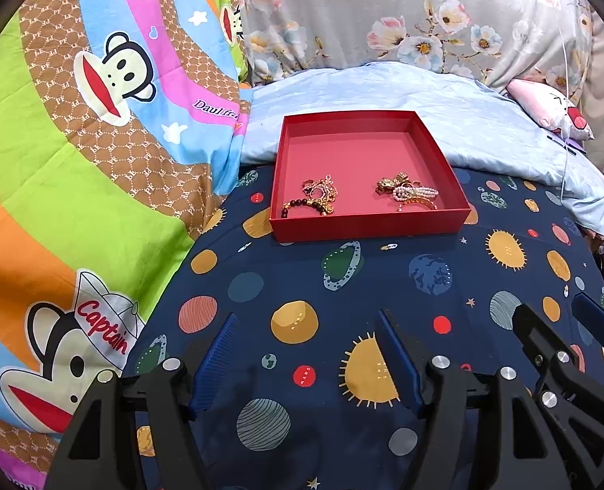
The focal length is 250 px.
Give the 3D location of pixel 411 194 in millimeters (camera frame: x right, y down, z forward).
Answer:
(151, -70, 315)

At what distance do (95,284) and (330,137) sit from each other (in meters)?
0.42

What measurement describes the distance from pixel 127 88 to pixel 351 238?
47.3cm

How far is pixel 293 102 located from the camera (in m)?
0.63

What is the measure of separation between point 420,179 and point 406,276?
0.581 feet

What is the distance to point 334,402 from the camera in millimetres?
176

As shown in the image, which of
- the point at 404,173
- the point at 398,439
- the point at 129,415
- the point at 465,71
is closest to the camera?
the point at 129,415

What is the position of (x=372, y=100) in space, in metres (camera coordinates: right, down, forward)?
(0.200, -0.411, 0.604)

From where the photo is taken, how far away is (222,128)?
0.45 m

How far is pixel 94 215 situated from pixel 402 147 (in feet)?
1.54

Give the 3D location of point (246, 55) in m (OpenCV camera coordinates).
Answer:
(-0.233, -0.794, 0.803)

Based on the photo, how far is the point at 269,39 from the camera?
0.83 meters

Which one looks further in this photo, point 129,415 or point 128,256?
point 128,256

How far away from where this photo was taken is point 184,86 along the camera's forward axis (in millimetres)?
459

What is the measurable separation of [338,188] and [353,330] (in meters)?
0.21

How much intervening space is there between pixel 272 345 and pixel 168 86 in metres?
0.56

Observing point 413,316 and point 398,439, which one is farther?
point 413,316

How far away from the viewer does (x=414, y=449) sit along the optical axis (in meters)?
0.13

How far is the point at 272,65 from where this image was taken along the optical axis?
0.95 metres

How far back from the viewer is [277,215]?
12.00 inches

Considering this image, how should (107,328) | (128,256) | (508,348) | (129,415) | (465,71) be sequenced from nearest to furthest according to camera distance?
(129,415) < (508,348) < (107,328) < (128,256) < (465,71)

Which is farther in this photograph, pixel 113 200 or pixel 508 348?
pixel 113 200

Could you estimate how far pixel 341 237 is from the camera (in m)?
0.29
